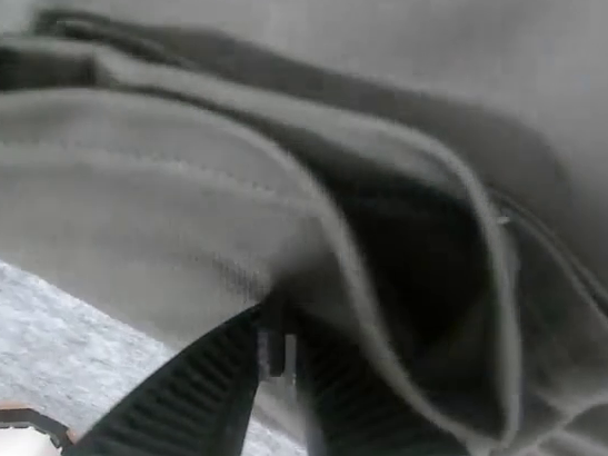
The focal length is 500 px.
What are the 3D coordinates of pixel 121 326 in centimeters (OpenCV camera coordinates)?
(-5.6, 3.1, 15.7)

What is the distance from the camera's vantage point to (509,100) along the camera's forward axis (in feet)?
0.27

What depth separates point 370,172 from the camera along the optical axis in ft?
0.31

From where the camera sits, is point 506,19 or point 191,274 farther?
point 191,274

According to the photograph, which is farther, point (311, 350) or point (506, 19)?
point (311, 350)

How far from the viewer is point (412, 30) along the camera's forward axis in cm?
8.0

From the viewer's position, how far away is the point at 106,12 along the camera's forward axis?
94 mm

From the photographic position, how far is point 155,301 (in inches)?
5.43

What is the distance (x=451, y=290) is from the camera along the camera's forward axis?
0.340 ft

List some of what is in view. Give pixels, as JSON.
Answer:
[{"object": "olive shirt", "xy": [171, 168]}]

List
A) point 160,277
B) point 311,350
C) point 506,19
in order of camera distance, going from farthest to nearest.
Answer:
point 160,277 > point 311,350 > point 506,19

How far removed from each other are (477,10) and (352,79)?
2.2 cm

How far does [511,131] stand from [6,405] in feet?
0.81

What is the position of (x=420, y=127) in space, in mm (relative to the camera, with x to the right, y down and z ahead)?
(20, -18, 87)

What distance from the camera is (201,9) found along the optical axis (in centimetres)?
8.9

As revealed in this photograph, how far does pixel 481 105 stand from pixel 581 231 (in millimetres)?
33

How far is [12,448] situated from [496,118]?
0.834ft

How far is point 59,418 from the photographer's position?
0.22 m
